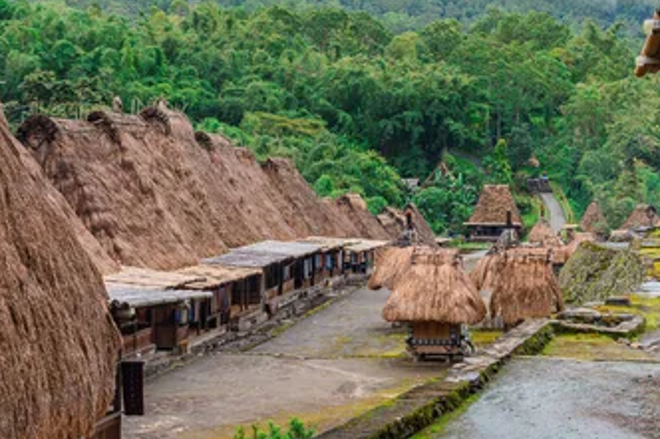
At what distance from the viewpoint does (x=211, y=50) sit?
6724cm

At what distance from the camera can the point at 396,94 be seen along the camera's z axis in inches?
2742

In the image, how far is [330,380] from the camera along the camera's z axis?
19.4 m

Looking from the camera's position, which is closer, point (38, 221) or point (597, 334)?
point (38, 221)

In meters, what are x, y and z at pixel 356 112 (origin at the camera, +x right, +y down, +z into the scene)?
(1.96, -7.77, 70.77)

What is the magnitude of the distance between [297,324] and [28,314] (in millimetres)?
21028

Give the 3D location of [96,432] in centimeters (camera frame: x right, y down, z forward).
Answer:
(-248, 227, 1080)

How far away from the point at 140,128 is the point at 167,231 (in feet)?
11.9

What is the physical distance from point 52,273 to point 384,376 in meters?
11.8

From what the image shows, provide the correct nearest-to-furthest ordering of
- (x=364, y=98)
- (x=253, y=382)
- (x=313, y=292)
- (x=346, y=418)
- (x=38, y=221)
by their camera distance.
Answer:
(x=38, y=221), (x=346, y=418), (x=253, y=382), (x=313, y=292), (x=364, y=98)

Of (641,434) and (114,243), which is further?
(114,243)

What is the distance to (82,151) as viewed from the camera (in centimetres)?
2254

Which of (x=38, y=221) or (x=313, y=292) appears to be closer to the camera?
(x=38, y=221)

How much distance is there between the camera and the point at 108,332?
9.81m

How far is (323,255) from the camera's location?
35478mm

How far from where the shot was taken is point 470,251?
51306 millimetres

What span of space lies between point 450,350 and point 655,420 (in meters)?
8.57

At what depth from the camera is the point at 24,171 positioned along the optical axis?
9.56m

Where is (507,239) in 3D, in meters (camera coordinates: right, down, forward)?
(7.10, 0.80, 38.66)

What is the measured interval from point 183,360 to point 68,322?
1297 cm

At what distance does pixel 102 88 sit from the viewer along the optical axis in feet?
164

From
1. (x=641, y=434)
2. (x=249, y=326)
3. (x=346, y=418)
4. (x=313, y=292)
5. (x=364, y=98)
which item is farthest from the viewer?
(x=364, y=98)

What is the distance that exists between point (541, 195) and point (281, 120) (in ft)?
67.4
